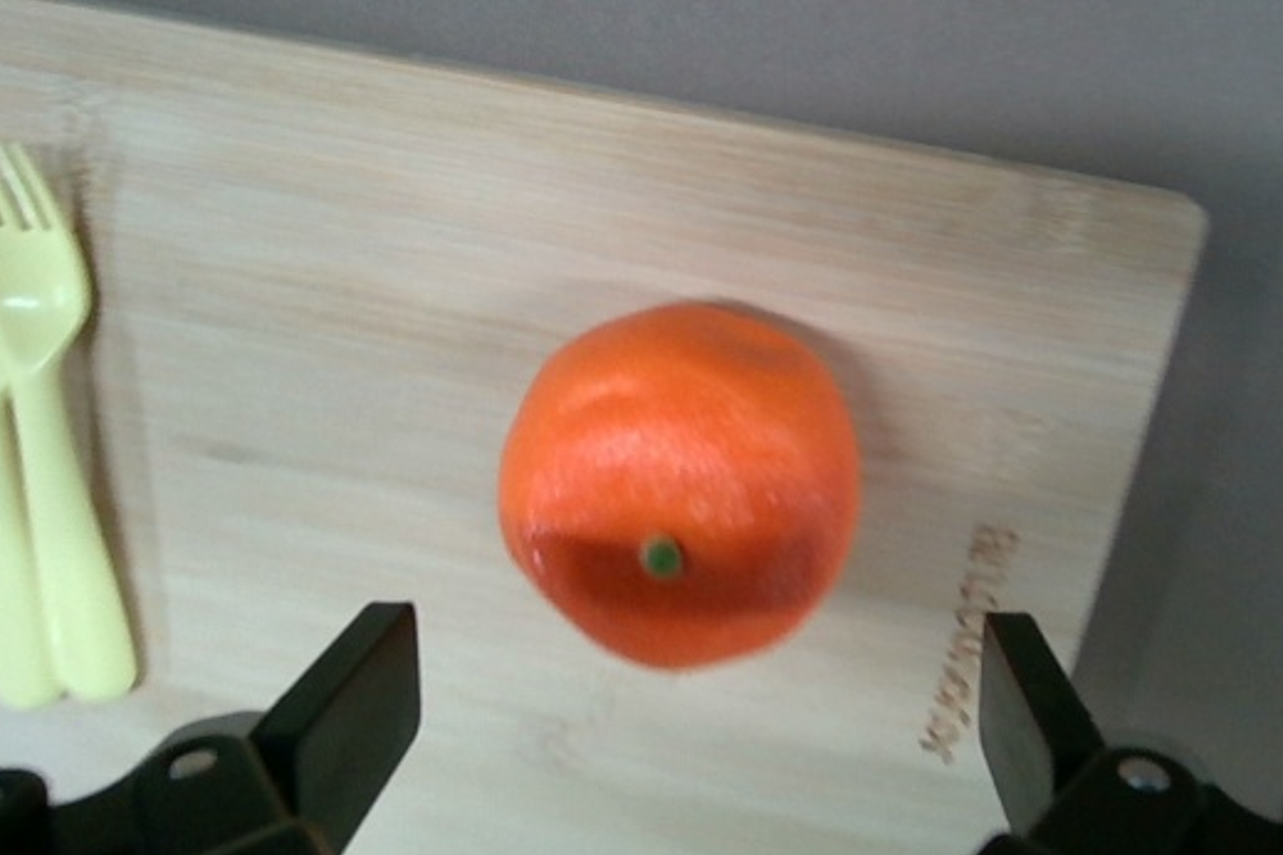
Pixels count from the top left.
Looking at a transparency of this image from its reverse side, is the cutting board at pixel (x=344, y=243) to the left or right?
[A] left [B] right
B
Would cropping away the right half of this picture keep the part of the cutting board at pixel (x=344, y=243) in view?
[A] yes [B] no
A
